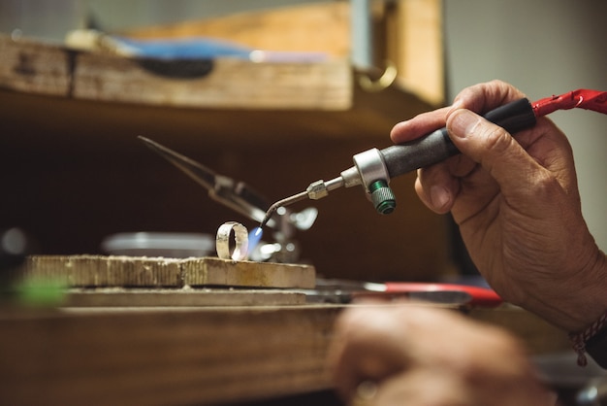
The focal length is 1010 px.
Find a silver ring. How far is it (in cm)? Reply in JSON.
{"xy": [226, 241], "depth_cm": 53.9}
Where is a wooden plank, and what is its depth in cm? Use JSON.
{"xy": [166, 273], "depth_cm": 49.1}
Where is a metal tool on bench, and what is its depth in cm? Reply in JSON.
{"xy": [401, 291], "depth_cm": 62.5}
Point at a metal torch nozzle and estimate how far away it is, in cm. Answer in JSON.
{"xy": [307, 193], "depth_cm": 57.8}
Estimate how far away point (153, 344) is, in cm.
38.5
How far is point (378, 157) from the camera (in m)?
0.571
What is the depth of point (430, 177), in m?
0.653
